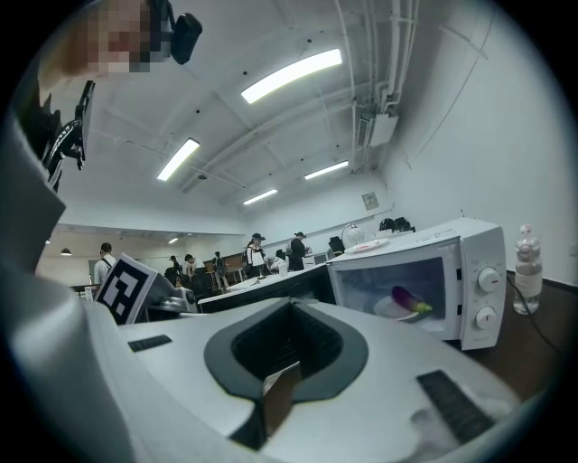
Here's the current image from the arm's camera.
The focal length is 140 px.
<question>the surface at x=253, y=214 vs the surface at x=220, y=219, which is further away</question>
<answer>the surface at x=253, y=214</answer>
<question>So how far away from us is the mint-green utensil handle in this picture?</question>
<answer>no mint-green utensil handle in view</answer>
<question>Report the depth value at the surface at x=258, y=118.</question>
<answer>2.13 meters</answer>
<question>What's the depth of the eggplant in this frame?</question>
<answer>0.27 meters</answer>
